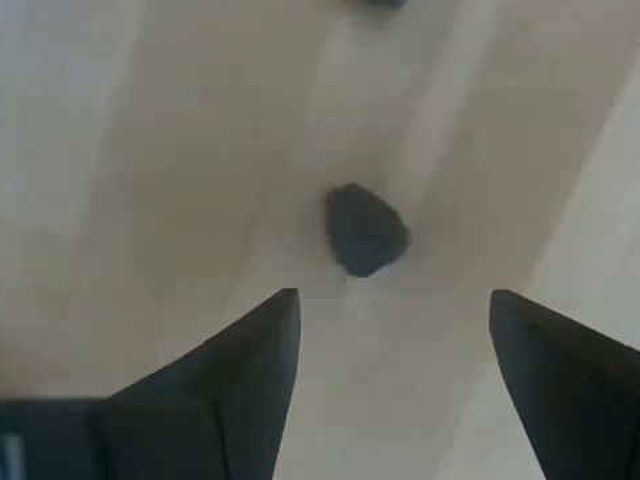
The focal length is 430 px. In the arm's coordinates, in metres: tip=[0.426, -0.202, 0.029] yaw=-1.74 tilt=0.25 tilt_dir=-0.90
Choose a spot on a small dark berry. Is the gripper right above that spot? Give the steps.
Small dark berry: at (364, 230)
Where the gripper would land: (363, 281)
Offset right in the picture: about 0.000 m
Offset up in the picture: about 0.017 m
Picture right, in the arm's axes = (cos(yaw), sin(yaw)) = (cos(-1.74), sin(-1.74)) = (-0.168, -0.986)
Picture up, in the arm's axes = (-sin(yaw), cos(yaw)) = (0.986, -0.168)
Move = offset right * picture right + offset up * picture up = 0.000 * (-0.168, -0.986) + 0.017 * (0.986, -0.168) = (0.017, -0.003) m
Goal = tip + move = (0.426, -0.202) + (0.017, -0.003) = (0.443, -0.205) m
Length of the move = sqrt(0.017^2 + (-0.003)^2) = 0.017 m
Lined up (within 0.02 m)? 0.017 < 0.02, so yes
